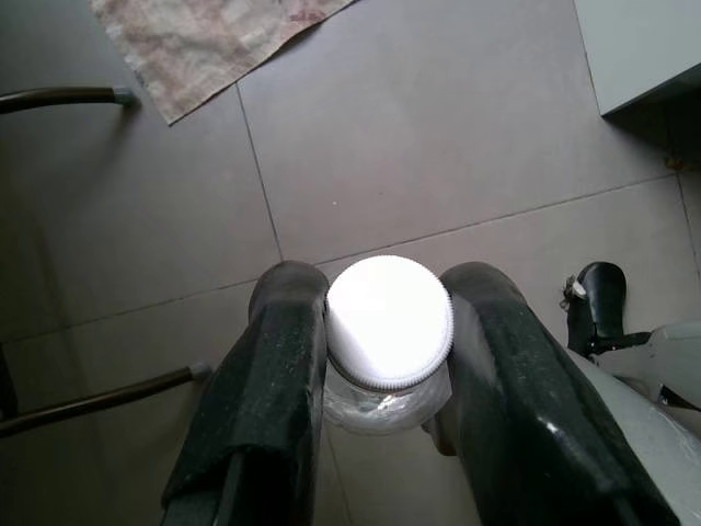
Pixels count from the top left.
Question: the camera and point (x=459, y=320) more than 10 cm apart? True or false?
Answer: False

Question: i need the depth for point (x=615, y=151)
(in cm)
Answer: 62.9 cm

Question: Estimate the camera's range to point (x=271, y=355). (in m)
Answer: 0.063 m

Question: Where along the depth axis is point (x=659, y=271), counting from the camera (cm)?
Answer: 63.6 cm

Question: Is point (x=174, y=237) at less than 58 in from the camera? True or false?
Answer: True

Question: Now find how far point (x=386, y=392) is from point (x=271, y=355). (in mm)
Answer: 30 mm

